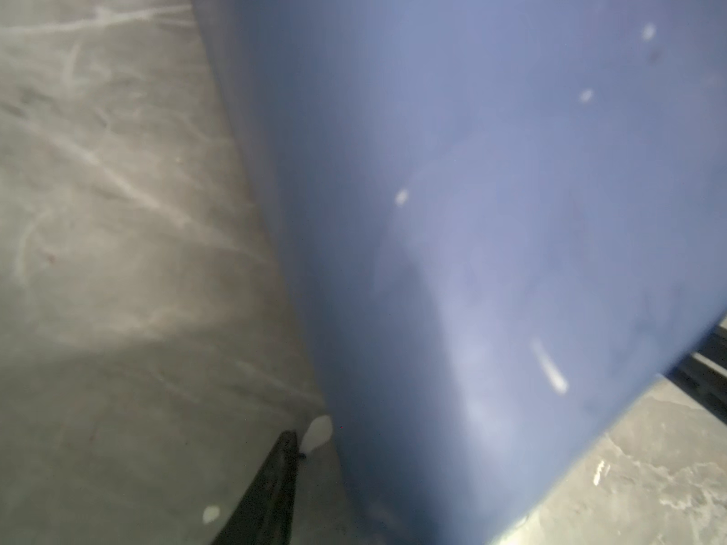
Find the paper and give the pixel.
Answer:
(495, 235)

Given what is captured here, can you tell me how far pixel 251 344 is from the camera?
9.6cm

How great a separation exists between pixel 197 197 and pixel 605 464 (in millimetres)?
218

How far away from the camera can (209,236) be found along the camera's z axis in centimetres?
9.4

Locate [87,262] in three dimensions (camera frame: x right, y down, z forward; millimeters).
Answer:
(-77, -3, 81)

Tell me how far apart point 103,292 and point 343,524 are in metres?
0.102

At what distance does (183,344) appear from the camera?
88 mm

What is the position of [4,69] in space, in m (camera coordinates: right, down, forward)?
(-0.098, -0.052, 0.078)

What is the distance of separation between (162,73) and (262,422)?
0.354 ft

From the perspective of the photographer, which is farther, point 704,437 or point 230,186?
point 704,437

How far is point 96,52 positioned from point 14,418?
3.84 inches

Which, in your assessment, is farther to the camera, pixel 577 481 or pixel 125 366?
pixel 577 481

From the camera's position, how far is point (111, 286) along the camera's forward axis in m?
0.083

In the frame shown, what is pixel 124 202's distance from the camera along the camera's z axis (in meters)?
0.086

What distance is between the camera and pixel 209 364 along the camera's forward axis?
3.57 inches

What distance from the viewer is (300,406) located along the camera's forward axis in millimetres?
100

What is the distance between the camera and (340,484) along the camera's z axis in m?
0.103

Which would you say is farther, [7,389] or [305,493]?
[305,493]
